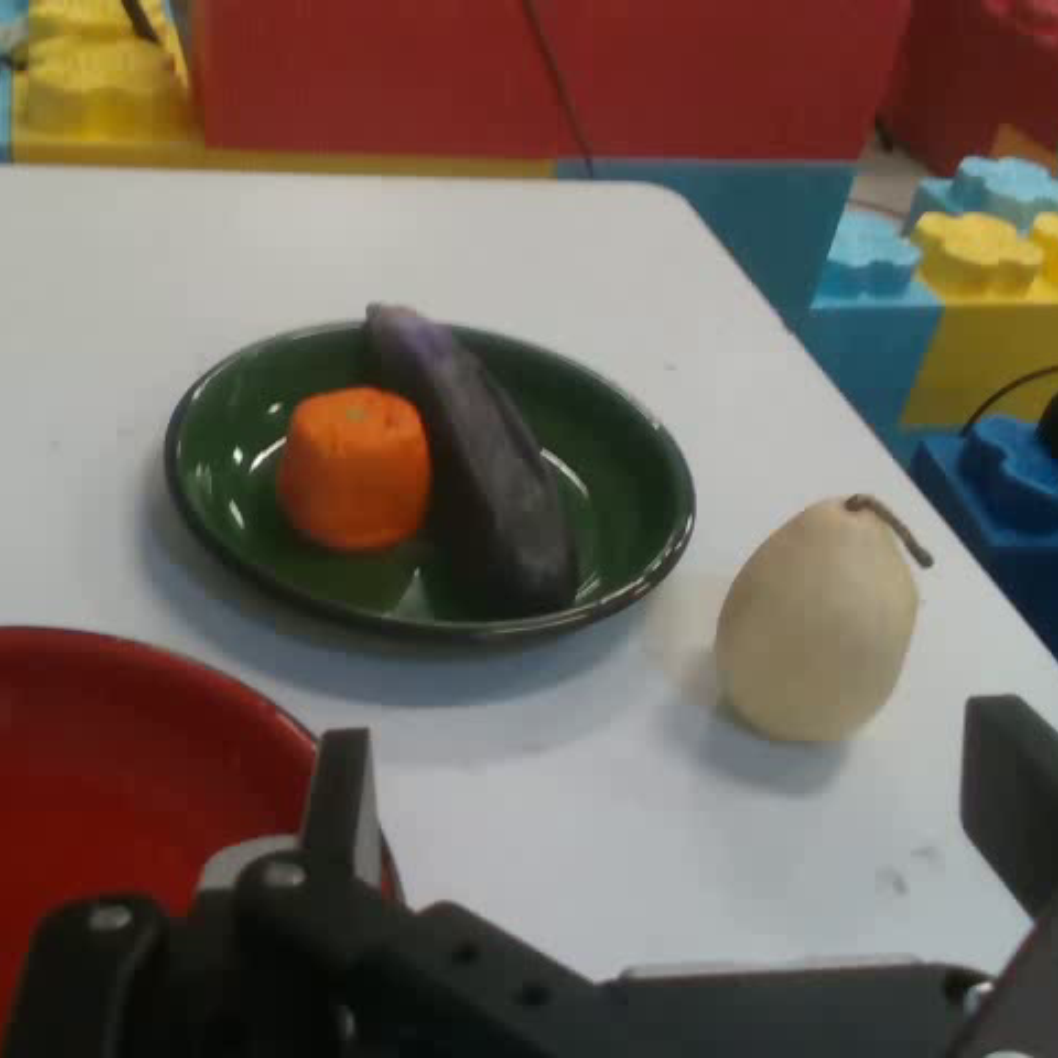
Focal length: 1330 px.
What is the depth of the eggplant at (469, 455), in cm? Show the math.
Physical size ≈ 4.4 cm
Edge pixels: (432, 469), (531, 433)
Size in pixels = √((531 − 432)² + (469 − 433)²) = 105 px
Distance from the camera = focal length × physical size ÷ size in pixels = 1330 × 4.4 ÷ 105 = 55.7 cm
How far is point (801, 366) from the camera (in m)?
0.728
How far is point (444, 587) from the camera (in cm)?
54.5
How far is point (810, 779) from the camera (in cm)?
48.7
